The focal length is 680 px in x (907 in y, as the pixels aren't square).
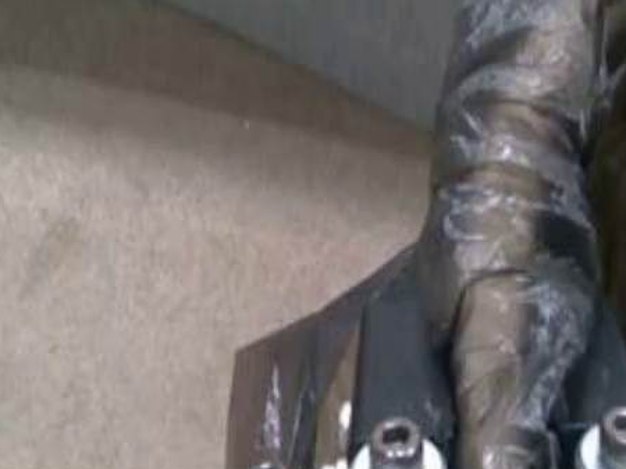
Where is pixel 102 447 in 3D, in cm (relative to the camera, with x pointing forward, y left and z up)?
(53.2, 15.4, -11.9)

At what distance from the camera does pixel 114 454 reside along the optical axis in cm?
53.0

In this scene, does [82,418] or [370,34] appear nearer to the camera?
[82,418]

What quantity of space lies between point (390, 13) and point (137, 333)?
32.2 cm

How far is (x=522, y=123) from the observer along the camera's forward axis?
0.130 meters

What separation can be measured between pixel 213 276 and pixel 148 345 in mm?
72

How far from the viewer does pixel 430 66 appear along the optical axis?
26.75 inches

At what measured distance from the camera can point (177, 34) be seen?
0.747 meters

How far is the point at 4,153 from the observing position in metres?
0.654

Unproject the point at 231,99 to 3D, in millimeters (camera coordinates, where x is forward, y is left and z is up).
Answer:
(712, 79, 102)

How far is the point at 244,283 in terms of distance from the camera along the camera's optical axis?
611mm

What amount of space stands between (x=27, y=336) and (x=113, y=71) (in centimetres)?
23.2

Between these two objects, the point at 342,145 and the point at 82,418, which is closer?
the point at 82,418

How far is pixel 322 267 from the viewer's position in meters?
0.626

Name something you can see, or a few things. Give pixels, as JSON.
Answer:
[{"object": "dark bag liner", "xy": [515, 338]}]

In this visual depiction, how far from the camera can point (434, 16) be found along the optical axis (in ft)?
2.123

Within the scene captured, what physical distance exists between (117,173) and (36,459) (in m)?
0.212
